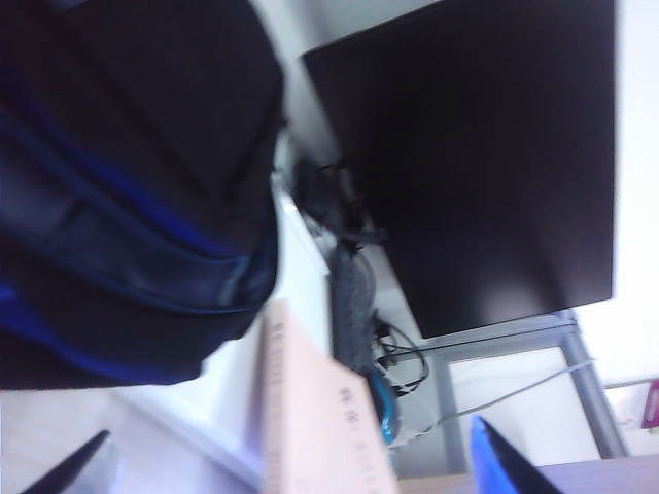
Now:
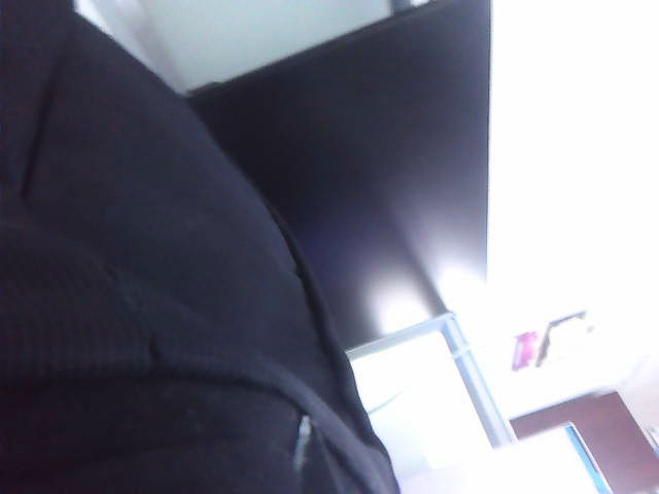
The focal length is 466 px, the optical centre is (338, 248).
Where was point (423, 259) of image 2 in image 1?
[551, 260]
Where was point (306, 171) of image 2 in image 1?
[446, 147]
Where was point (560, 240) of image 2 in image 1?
out of view
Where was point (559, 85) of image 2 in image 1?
out of view
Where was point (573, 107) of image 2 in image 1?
out of view
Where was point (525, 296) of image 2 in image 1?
out of view
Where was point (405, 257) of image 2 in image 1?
[533, 257]
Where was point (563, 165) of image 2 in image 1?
out of view
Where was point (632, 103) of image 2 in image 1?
out of view
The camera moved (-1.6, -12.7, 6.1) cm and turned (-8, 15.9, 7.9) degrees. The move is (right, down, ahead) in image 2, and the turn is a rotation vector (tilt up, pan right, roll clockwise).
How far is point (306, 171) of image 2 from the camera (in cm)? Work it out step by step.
In image 1: (446, 147)
Lens distortion: small
With the camera's turn undone = (446, 147) rotated by (8, -15.9, -7.9) degrees = (297, 74)
Parallax in y = 74 - 171 = -97 px
Pixels from centre = 74 - 248 = -174 px
Depth = (focal length * move down - pixels from centre * move ahead) / parallax = (466 * (-12.7) - (-174) * 6.1) / (-97) = (-5918.2 - (-1061.4)) / (-97) = -4856.8 / (-97) = 50.1 cm
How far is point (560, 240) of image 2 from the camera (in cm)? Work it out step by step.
In image 1: out of view, so can't triangulate
Depth by eye ≈ 104.8 cm
